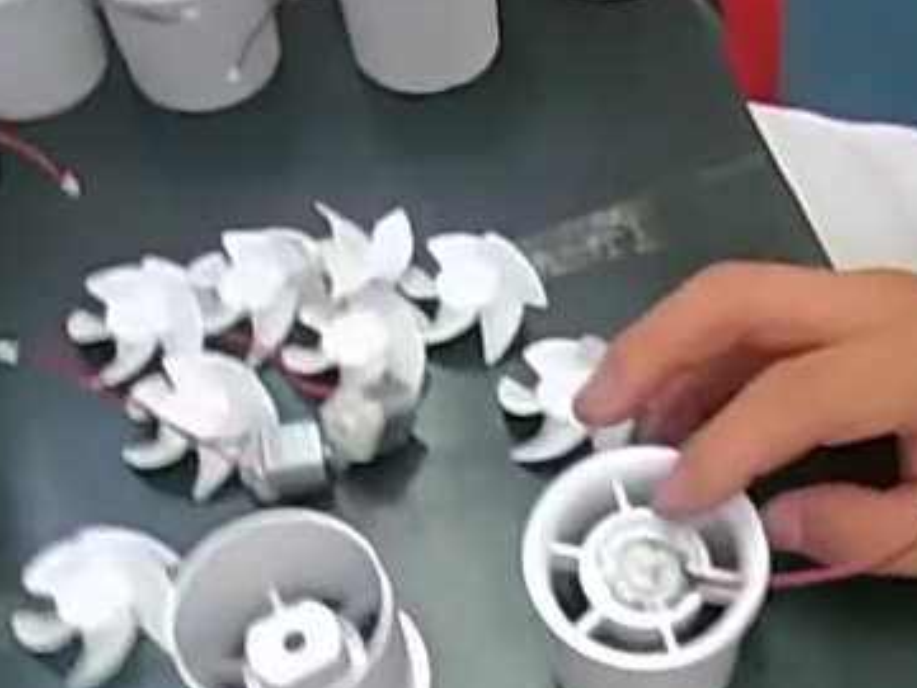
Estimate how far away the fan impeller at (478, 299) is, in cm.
43.7
